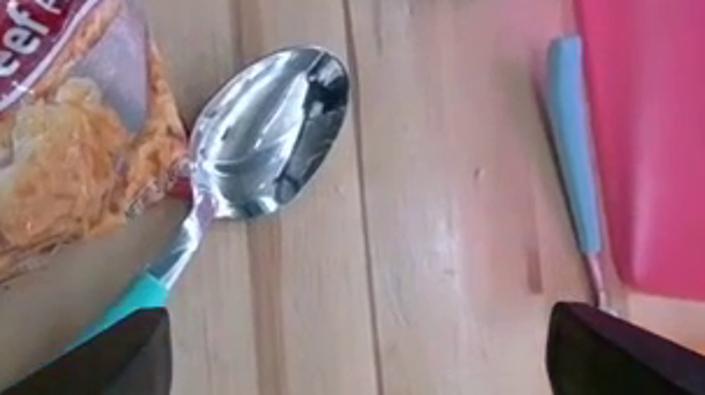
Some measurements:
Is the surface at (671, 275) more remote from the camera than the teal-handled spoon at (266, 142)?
yes
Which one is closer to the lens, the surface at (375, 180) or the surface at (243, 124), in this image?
That's the surface at (243, 124).
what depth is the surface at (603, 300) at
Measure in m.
0.320 meters, roughly.
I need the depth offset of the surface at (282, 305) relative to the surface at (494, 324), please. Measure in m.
About -0.056 meters.
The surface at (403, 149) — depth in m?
Estimated at 0.264 meters.
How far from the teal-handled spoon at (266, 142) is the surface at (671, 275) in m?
About 0.188 meters.
